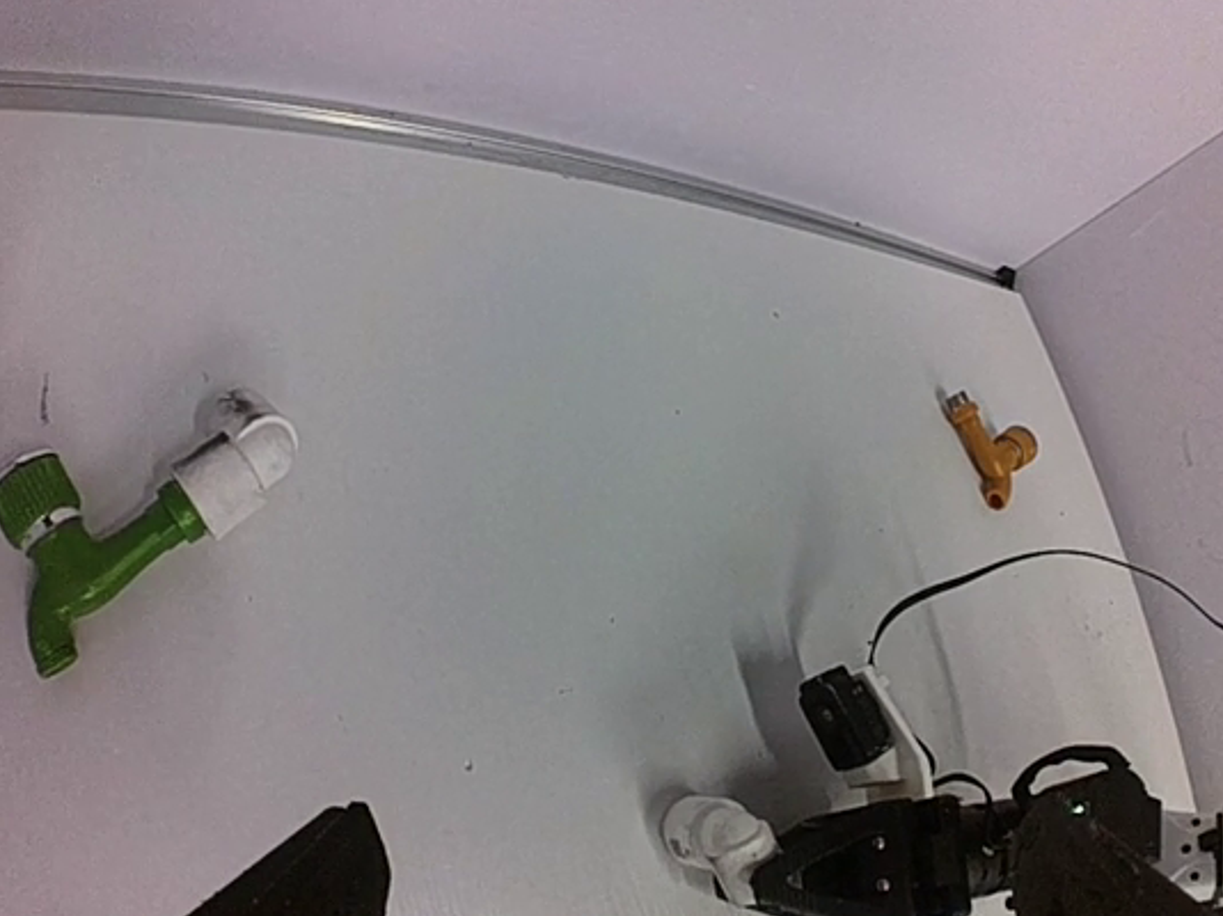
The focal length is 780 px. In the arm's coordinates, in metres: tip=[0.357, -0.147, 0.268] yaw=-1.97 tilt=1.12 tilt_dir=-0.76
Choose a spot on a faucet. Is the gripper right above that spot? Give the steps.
Faucet: pixel (221, 479)
Where the gripper would land: (342, 851)
Offset right in the picture ≈ -0.084 m
Offset up in the picture ≈ 0.130 m
Picture right, in the arm's axes = (cos(yaw), sin(yaw)) = (cos(-1.97), sin(-1.97)) = (-0.389, -0.921)
Picture up, in the arm's axes = (-sin(yaw), cos(yaw)) = (0.921, -0.389)
Move = offset right * picture right + offset up * picture up = -0.084 * (-0.389, -0.921) + 0.130 * (0.921, -0.389) = (0.152, 0.027) m
New position = tip + move = (0.357, -0.147) + (0.152, 0.027) = (0.509, -0.120) m
Distance to move = sqrt(0.152^2 + 0.027^2) = 0.154 m
Lined up (within 0.02 m)? 0.154 >= 0.02, so no
